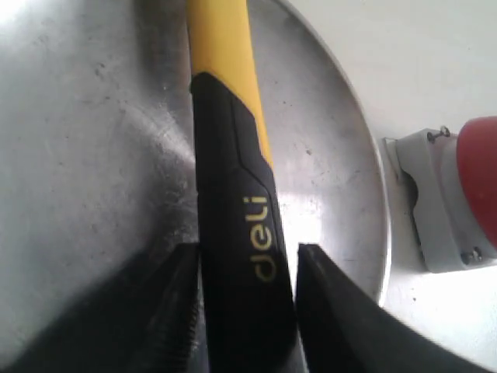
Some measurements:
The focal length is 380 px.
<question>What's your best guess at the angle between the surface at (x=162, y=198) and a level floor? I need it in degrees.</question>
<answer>2</answer>
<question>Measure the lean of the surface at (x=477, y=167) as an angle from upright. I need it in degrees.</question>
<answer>24</answer>
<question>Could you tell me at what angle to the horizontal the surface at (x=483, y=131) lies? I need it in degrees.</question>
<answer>65</answer>
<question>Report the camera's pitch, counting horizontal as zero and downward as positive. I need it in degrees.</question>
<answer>52</answer>
